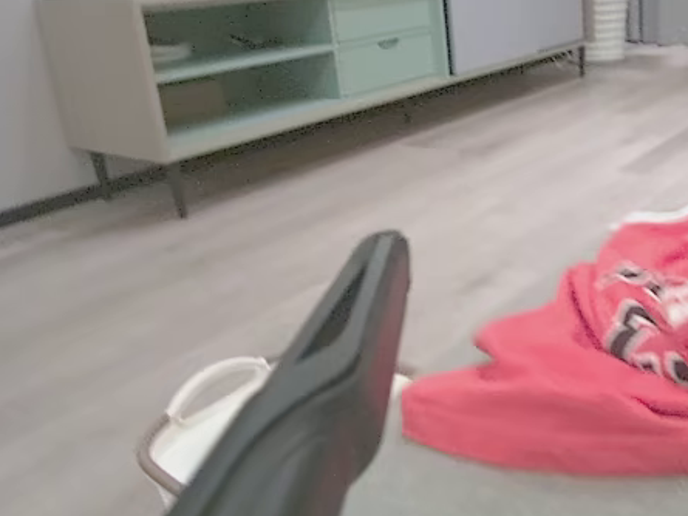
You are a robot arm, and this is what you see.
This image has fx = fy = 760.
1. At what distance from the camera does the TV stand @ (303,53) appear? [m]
The TV stand @ (303,53) appears at a camera distance of 2.09 m.
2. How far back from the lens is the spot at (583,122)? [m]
From where the picture was taken, the spot at (583,122) is about 2.35 m away.
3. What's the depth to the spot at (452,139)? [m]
The spot at (452,139) sits 2.36 m from the camera.
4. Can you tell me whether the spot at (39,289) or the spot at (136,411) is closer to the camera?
In this photo, of the spot at (39,289) and the spot at (136,411), the one closer to the camera is the spot at (136,411).
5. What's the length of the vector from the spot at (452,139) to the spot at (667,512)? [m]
distance from the spot at (452,139) to the spot at (667,512) is roughly 2.15 m
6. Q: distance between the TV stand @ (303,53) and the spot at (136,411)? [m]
Going straight from the TV stand @ (303,53) to the spot at (136,411) covers 1.19 m.
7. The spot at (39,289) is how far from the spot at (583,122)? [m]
The distance of the spot at (583,122) from the spot at (39,289) is about 1.58 m.
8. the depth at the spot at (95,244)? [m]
The image puts the spot at (95,244) at a depth of 1.88 m.
